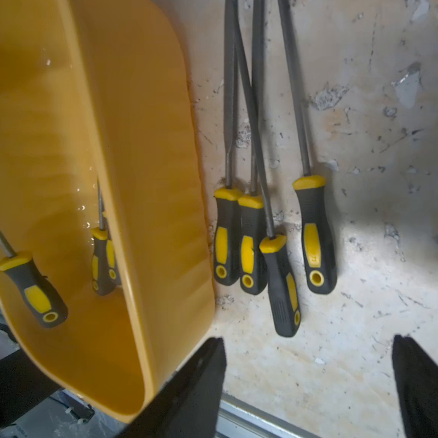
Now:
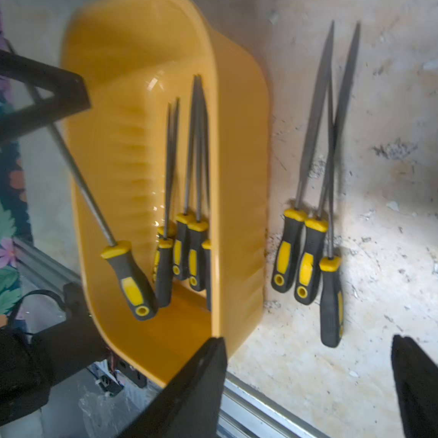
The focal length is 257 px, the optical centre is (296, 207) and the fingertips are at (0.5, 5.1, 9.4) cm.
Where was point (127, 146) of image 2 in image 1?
[31, 137]
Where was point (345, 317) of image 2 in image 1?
[301, 301]
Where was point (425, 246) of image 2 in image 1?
[372, 206]
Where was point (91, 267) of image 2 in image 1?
out of view
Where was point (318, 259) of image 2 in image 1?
[259, 241]
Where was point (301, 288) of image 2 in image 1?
[246, 277]
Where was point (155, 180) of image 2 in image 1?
[78, 174]
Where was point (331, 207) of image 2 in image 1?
[263, 179]
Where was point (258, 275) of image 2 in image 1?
[200, 270]
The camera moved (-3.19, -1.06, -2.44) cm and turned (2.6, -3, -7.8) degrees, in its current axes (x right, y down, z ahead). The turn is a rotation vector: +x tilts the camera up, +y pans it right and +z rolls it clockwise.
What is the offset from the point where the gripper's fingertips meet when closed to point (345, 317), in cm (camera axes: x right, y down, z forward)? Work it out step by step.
Match in image 1: (301, 301)
Lens distortion: small
Corrected for the turn = (301, 301) rotated by (-2.6, 3, 7.8) degrees = (301, 315)
Shift in x = 301 - 345 = -44 px
Pixels from centre = 301 - 296 = 5 px
Depth = (focal length * move right - pixels from centre * move ahead) / shift = (257 * (-3.19) - 5 * (-2.44)) / (-44) = (-819.83 - (-12.2)) / (-44) = -807.63 / (-44) = 18.4 cm
Right of the camera: about 3.5 cm
Down from the camera: about 7.3 cm
From the fingertips = (right, down, depth) - fingertips = (3.5, 7.3, 18.4) - (0.5, 5.1, 9.4) = (3.0, 2.2, 9.0) cm
Between the fingers? no
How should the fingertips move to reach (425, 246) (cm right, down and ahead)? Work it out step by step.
Match in image 1: (372, 206)
Lens distortion: small
Corrected for the turn = (372, 206) rotated by (-2.6, 3, 7.8) degrees = (386, 229)
Shift in x = 386 - 425 = -39 px
Pixels from centre = 386 - 296 = 90 px
Depth = (focal length * move right - pixels from centre * move ahead) / shift = (257 * (-3.19) - 90 * (-2.44)) / (-39) = (-819.83 - (-219.6)) / (-39) = -600.23 / (-39) = 15.4 cm
Right of the camera = (x - centre x) * depth / focal length = (425 - 296) * 15.4 / 257 = 7.7 cm
Down from the camera = (y - centre y) * depth / focal length = (246 - 207) * 15.4 / 257 = 2.3 cm
From the fingertips = (right, down, depth) - fingertips = (7.7, 2.3, 15.4) - (0.5, 5.1, 9.4) = (7.2, -2.8, 6.0) cm
Between the fingers? no
